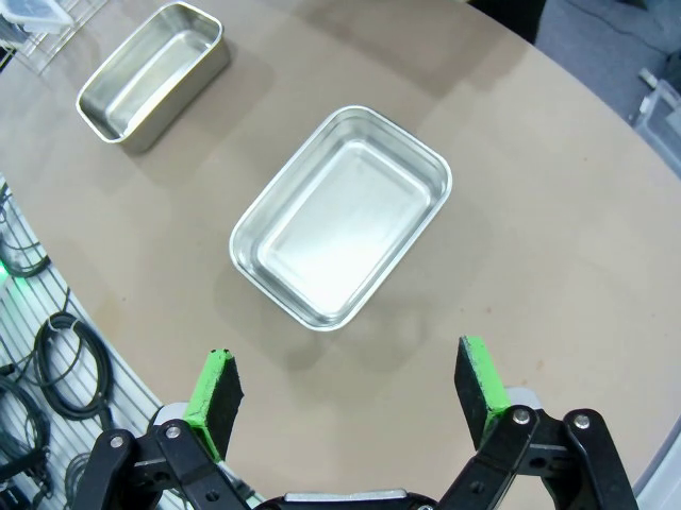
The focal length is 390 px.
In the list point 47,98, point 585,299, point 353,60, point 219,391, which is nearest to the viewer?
point 219,391

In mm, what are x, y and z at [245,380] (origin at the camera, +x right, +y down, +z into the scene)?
(-96, 118, 367)

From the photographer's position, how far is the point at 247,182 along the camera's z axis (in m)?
0.39

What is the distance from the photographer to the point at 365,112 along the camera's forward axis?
0.34 metres

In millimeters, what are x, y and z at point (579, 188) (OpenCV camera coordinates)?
(263, -82, 365)

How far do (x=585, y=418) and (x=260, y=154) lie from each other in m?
0.38

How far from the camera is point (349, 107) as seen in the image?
0.34 meters

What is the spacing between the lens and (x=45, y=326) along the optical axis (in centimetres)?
52.4

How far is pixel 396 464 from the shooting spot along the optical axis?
347 mm

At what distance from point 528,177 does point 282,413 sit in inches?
13.84

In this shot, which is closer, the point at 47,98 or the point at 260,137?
the point at 260,137

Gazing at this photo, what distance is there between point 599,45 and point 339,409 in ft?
6.36

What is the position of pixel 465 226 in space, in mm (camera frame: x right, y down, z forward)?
(123, -36, 369)

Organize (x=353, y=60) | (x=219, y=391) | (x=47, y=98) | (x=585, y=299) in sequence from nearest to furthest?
1. (x=219, y=391)
2. (x=585, y=299)
3. (x=353, y=60)
4. (x=47, y=98)

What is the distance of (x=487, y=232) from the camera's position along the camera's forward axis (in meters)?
0.37

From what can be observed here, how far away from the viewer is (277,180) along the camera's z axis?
0.33m

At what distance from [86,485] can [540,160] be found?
44.2cm

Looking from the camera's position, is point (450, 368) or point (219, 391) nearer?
point (219, 391)

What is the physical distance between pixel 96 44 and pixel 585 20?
197.3 cm

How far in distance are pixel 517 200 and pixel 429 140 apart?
111 millimetres

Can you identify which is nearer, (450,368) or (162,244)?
(450,368)

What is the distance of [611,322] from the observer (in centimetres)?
34.6

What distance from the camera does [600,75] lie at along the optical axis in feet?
4.25
